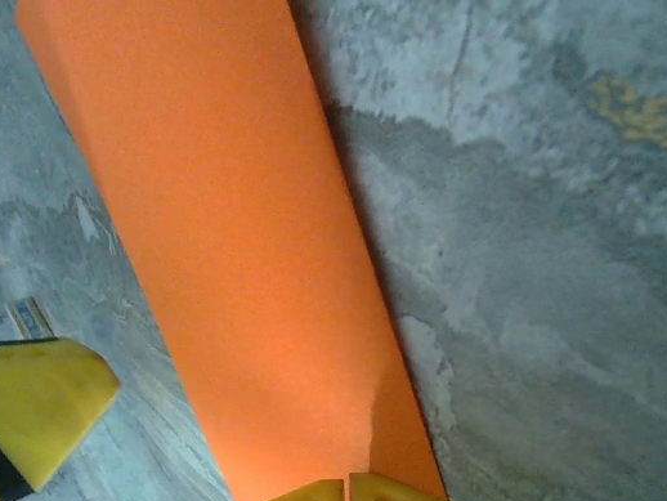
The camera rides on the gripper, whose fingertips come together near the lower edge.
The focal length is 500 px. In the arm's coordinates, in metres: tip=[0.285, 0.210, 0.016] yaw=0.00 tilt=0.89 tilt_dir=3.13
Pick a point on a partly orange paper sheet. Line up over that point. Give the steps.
Partly orange paper sheet: at (188, 99)
Spot straight below the gripper: (363, 490)
Error right in the picture: about -0.045 m
Error up in the picture: about 0.068 m
Picture right, in the arm's axes = (cos(yaw), sin(yaw)) = (cos(0.00), sin(0.00)) = (1.000, 0.000)
Picture up, in the arm's axes = (-sin(yaw), cos(yaw)) = (0.000, 1.000)
Move = error right * picture right + error up * picture up = -0.045 * (1.000, 0.000) + 0.068 * (0.000, 1.000) = (-0.045, 0.068) m
New position = tip + move = (0.285, 0.210) + (-0.045, 0.068) = (0.240, 0.278) m
Length of the move = sqrt((-0.045)^2 + 0.068^2) = 0.082 m
Lined up before the move (within 0.02 m)? 0.082 >= 0.02, so no
